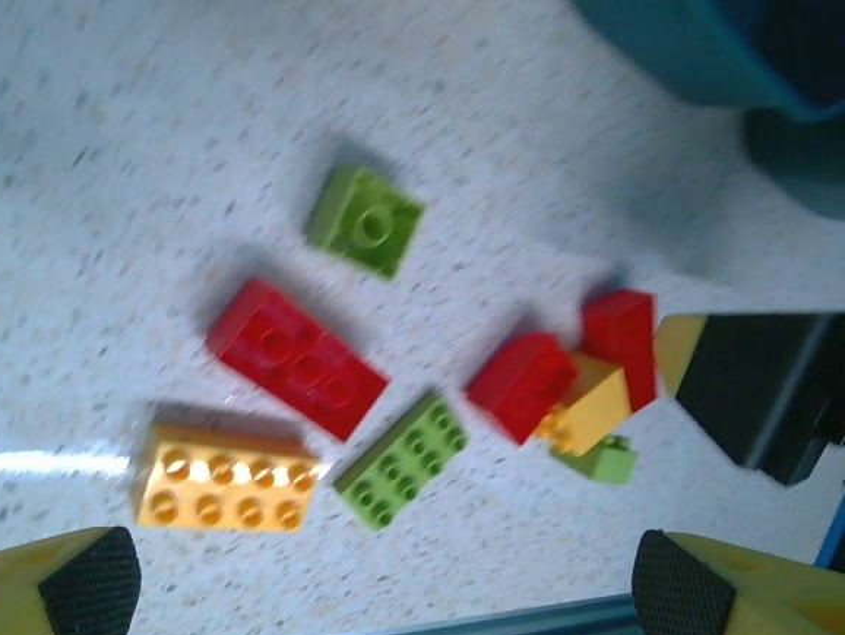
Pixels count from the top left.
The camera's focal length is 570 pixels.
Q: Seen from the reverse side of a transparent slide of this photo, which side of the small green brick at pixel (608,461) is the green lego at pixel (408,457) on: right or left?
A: right
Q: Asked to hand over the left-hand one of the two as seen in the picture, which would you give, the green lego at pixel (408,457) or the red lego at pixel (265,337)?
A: the red lego
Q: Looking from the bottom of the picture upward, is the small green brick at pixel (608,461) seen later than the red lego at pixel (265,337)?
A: no
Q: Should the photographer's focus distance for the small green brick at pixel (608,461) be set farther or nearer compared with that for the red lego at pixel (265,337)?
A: farther
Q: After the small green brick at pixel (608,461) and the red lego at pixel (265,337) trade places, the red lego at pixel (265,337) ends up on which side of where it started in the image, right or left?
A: right
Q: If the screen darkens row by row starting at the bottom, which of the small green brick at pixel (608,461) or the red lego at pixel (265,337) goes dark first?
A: the small green brick
